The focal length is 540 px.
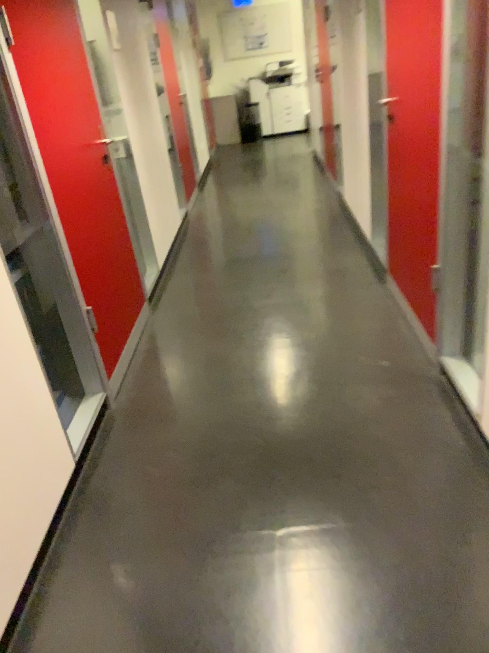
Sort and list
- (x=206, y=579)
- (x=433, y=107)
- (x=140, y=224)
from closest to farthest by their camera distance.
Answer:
1. (x=206, y=579)
2. (x=433, y=107)
3. (x=140, y=224)

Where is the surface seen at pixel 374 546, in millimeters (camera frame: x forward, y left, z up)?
(1619, -395, -682)

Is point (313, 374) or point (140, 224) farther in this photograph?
point (140, 224)

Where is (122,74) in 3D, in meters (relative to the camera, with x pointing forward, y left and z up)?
(3.19, 0.72, 1.46)

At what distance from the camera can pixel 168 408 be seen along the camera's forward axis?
2.43m

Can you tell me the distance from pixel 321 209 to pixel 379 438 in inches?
127

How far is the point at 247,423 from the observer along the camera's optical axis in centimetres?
225

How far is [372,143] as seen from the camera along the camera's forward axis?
3.55m

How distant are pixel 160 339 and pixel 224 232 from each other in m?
1.88

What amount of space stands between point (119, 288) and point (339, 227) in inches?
89.4

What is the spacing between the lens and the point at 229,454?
6.87 ft

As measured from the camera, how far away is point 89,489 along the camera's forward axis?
2.01 meters

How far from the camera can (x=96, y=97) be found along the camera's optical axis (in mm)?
2693

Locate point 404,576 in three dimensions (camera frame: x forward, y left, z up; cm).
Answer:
(151, -46, -72)

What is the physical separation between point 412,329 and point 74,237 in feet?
5.57

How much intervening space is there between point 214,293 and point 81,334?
4.50 ft

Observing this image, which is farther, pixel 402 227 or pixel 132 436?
pixel 402 227

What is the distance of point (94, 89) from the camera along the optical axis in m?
2.67

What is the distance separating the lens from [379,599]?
1.46m

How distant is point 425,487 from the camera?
5.88 ft

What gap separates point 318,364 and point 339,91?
302 cm

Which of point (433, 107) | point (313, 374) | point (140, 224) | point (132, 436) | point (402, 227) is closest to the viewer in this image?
point (433, 107)

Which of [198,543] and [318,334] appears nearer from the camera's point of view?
[198,543]
